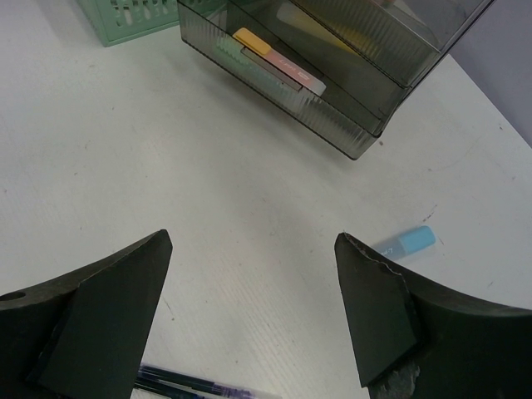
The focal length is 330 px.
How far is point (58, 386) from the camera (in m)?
0.074
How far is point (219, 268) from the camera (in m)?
0.334
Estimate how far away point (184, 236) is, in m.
0.339
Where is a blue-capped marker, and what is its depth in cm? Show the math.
Pixel: (409, 243)
Endpoints: (400, 233), (409, 254)
Span in the image = √((409 - 400)² + (254 - 233)²) = 23 px
Actual span ≈ 2.5 cm
Depth = focal length × actual span / span in the image = 330 × 2.5 / 23 = 35.9 cm
